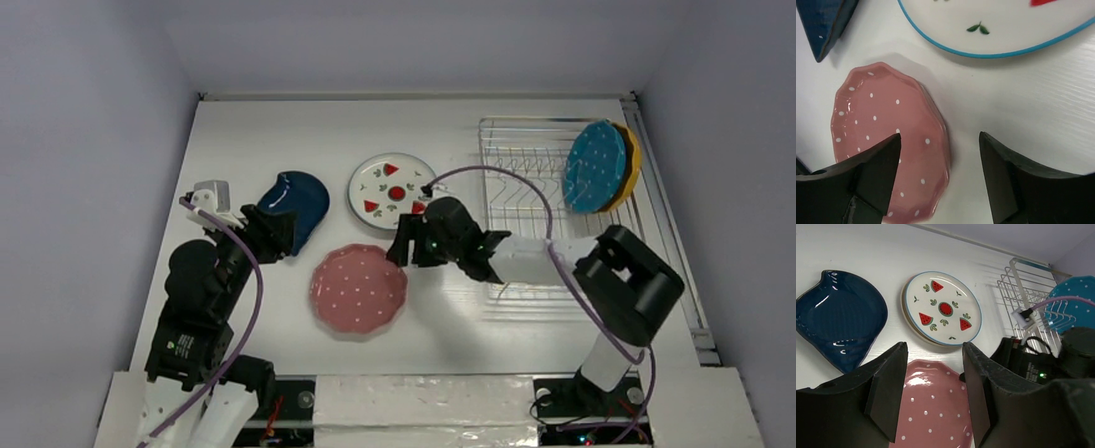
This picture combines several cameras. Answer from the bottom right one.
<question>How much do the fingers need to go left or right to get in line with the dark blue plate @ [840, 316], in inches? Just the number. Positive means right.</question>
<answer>-7.1</answer>
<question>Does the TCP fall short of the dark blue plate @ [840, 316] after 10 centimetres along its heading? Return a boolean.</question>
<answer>True</answer>
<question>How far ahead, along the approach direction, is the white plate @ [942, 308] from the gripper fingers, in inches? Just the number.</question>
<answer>10.4</answer>
